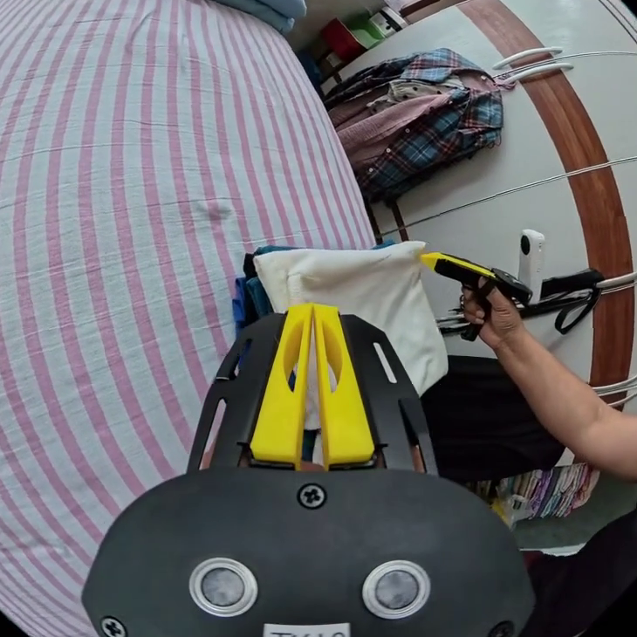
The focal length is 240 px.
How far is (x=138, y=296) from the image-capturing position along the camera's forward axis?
163 mm

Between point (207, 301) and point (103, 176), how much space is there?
0.151 metres

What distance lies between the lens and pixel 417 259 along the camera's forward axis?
1.043 ft

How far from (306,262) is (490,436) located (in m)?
0.988

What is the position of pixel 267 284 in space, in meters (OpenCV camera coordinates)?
(-0.038, -0.025, 0.180)

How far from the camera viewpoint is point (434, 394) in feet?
2.778

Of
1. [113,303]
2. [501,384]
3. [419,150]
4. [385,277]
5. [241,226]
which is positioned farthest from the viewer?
[501,384]

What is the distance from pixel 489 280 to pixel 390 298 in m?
0.142

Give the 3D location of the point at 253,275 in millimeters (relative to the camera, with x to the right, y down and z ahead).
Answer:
(-59, -39, 214)

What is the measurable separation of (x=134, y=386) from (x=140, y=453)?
5.4 centimetres

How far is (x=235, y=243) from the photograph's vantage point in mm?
233

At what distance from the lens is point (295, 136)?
1.016 ft

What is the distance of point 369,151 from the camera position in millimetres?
670

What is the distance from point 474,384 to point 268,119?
93.1 centimetres

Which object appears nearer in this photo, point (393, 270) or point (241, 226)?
point (241, 226)

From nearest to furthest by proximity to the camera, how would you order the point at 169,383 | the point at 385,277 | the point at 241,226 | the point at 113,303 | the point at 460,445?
the point at 113,303
the point at 169,383
the point at 241,226
the point at 385,277
the point at 460,445

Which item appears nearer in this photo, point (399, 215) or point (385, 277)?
point (385, 277)

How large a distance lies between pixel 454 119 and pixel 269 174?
0.644m

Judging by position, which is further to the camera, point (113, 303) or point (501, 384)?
point (501, 384)

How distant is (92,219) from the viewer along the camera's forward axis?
13.4 cm

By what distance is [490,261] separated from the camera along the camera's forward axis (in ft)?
2.341

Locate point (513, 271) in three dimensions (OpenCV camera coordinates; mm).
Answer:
(662, -147, 671)

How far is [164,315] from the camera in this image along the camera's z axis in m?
0.177
